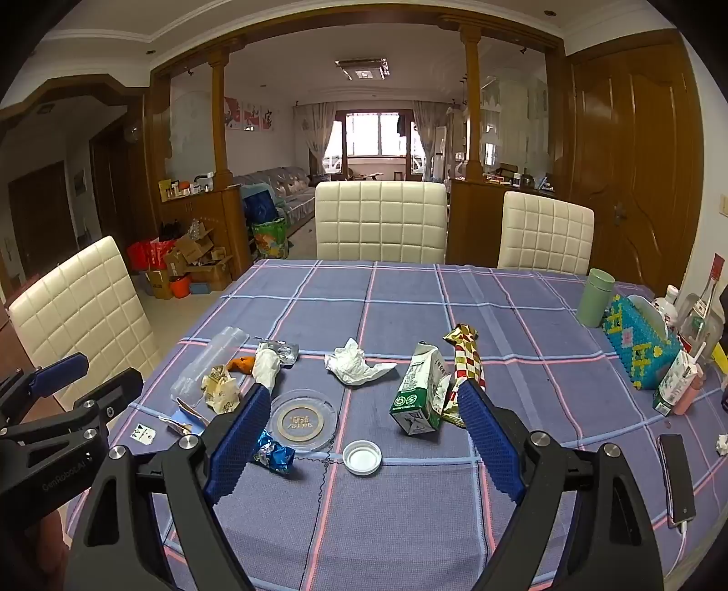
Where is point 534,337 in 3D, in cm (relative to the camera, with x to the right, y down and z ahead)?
(30.6, 5.1, 43.3)

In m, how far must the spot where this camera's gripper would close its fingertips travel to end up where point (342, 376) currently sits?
0.231

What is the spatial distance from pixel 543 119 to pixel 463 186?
111.4 cm

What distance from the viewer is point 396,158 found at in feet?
16.536

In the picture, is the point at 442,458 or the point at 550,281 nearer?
the point at 442,458

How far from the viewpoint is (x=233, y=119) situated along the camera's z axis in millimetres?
2957

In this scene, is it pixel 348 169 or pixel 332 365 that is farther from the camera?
pixel 348 169

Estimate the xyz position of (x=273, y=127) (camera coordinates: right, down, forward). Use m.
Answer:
(-1.610, -3.255, 4.054)

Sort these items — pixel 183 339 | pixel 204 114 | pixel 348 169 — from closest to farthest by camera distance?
pixel 183 339 → pixel 204 114 → pixel 348 169

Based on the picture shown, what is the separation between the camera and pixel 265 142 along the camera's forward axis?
12.897ft

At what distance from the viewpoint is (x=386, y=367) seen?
14.20 inches

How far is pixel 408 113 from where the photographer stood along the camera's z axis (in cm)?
456.6

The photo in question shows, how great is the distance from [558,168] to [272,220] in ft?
8.934

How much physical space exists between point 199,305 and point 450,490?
2.334 metres

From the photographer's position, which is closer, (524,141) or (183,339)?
(183,339)

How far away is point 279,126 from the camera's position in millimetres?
4257

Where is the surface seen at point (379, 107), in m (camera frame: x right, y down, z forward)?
(0.311, -4.037, 4.518)

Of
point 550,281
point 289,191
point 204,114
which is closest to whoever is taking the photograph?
point 550,281

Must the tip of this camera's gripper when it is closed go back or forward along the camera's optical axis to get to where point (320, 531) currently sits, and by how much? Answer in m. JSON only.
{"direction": "forward", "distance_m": 0.066}

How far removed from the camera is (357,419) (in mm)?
314

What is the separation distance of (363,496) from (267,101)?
5328mm

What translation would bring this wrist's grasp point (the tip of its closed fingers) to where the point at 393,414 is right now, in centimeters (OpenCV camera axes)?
(3.1, 7.5, 15.2)

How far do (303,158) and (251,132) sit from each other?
67.71 inches

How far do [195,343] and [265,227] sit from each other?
2.416m

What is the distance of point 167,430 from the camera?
275 millimetres

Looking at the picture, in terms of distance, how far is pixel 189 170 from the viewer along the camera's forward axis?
2.070 meters

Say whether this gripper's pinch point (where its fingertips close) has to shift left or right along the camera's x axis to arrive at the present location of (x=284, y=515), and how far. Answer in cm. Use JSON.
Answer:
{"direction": "left", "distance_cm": 7.7}
